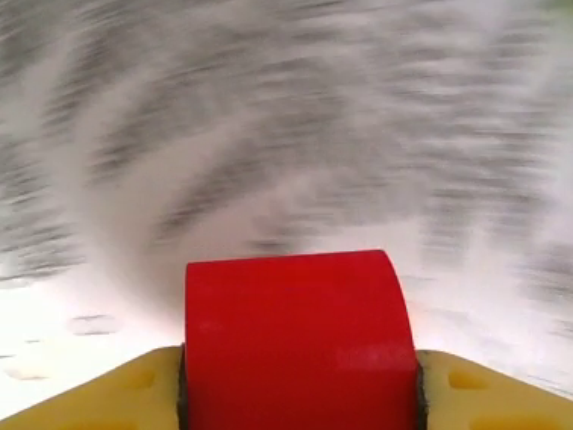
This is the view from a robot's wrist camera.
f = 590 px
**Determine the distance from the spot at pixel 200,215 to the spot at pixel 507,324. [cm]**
It's about 8.5 cm.

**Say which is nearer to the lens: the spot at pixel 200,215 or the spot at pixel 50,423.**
Looks like the spot at pixel 50,423.

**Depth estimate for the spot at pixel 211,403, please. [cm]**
The camera is 7.9 cm from the spot at pixel 211,403.

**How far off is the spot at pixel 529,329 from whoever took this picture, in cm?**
Its depth is about 15.7 cm.

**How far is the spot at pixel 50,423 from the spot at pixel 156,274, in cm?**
I get 5.9 cm.

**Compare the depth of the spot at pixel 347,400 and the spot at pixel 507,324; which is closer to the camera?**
The spot at pixel 347,400 is closest.

